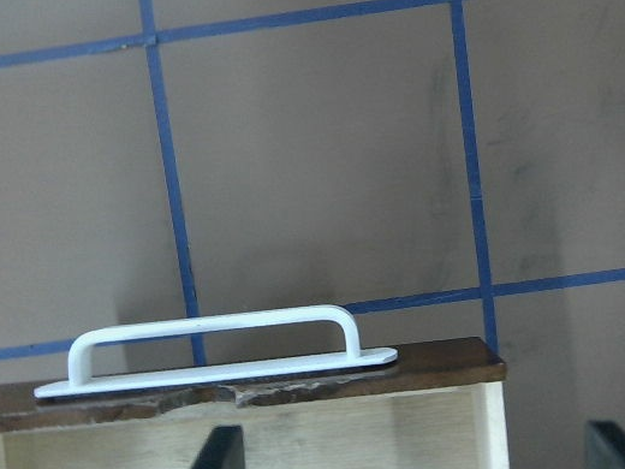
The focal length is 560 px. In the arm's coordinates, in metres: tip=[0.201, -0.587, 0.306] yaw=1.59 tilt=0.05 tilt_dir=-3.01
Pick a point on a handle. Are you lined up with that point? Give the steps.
Handle: at (81, 352)
Where the gripper would land: (386, 285)
Offset right in the picture ≈ -0.177 m
Offset up in the picture ≈ -0.015 m
Picture right, in the arm's axes = (cos(yaw), sin(yaw)) = (cos(1.59), sin(1.59)) = (-0.019, 1.000)
Picture up, in the arm's axes = (-sin(yaw), cos(yaw)) = (-1.000, -0.019)
Move = offset right × picture right + offset up × picture up = -0.177 × (-0.019, 1.000) + (-0.015) × (-1.000, -0.019) = (0.018, -0.177) m
New position = tip + move = (0.201, -0.587) + (0.018, -0.177) = (0.219, -0.764) m
Length of the move = √(0.018² + (-0.177)²) = 0.178 m
Lined up (within 0.02 m)? 0.178 ≥ 0.02, so no
